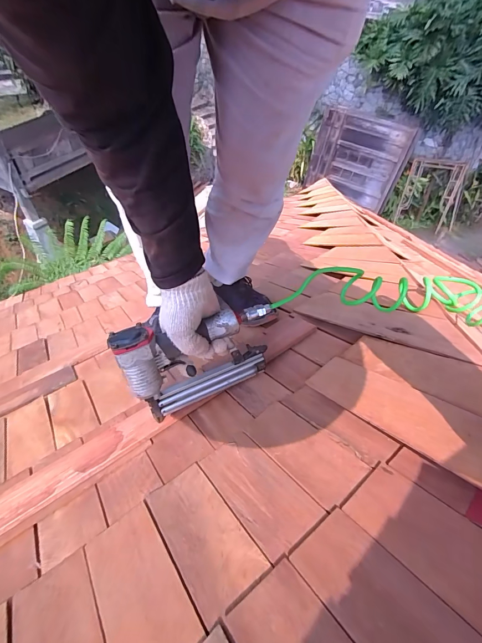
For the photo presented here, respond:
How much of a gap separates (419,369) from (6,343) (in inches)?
48.08

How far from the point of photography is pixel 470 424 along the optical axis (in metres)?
0.37

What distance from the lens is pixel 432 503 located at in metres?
0.34

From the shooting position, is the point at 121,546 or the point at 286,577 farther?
the point at 121,546

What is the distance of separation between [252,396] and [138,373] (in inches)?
8.19

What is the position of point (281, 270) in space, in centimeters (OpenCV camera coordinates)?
(13.7, -17.3, 107.2)

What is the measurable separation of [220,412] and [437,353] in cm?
36.3

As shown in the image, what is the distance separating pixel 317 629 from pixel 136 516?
0.25 m

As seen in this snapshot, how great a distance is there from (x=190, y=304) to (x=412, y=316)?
406 millimetres

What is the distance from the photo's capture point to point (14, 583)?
37.7 centimetres

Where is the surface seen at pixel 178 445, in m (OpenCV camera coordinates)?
(-0.100, 0.198, 0.502)

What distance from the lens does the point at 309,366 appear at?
596mm

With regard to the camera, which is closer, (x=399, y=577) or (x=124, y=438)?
(x=399, y=577)

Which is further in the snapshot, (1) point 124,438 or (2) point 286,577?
(1) point 124,438

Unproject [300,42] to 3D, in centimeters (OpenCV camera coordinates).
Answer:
(7.2, -34.1, 38.3)

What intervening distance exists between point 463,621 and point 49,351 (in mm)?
1023

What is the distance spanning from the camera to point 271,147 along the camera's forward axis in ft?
1.55

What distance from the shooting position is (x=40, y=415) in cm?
65.1

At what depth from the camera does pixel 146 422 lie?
21.17 inches

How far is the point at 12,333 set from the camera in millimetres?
1144

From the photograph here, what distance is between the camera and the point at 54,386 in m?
0.74

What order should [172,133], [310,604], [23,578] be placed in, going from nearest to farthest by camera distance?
[310,604] < [172,133] < [23,578]

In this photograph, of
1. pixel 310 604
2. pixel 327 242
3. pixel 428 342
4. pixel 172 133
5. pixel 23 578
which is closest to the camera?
pixel 310 604
